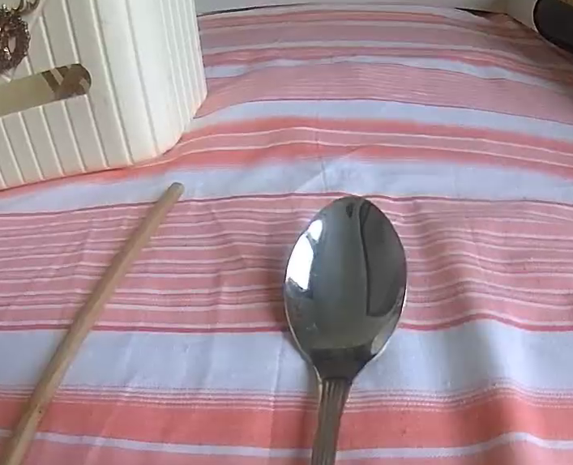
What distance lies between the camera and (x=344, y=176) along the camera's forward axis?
24.0 centimetres

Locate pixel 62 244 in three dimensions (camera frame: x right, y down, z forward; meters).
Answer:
(-0.106, 0.001, 0.220)

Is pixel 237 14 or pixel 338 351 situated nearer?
pixel 338 351

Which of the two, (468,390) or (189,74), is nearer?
(468,390)

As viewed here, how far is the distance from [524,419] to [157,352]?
11.8cm

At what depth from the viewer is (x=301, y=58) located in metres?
0.412

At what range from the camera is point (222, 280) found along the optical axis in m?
0.187

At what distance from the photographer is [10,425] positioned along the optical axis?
139 millimetres

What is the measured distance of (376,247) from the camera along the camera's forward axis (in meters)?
0.166

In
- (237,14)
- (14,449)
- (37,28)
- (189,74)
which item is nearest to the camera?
(14,449)

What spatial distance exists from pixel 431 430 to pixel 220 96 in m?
0.281

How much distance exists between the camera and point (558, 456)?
0.369 feet

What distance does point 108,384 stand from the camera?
150 millimetres

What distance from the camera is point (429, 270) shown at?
180 mm

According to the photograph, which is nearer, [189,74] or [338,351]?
[338,351]

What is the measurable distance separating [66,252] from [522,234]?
7.91 inches

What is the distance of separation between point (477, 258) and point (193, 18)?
24.5 centimetres

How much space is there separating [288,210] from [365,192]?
0.037 meters

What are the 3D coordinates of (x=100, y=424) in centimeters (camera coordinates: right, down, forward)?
(-5.8, 5.6, 13.7)

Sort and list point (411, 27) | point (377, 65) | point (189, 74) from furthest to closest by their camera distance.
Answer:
point (411, 27), point (377, 65), point (189, 74)

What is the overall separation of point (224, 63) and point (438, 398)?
367 mm

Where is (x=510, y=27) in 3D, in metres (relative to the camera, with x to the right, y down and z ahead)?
(0.272, -0.281, 0.561)

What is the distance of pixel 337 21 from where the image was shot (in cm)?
55.5
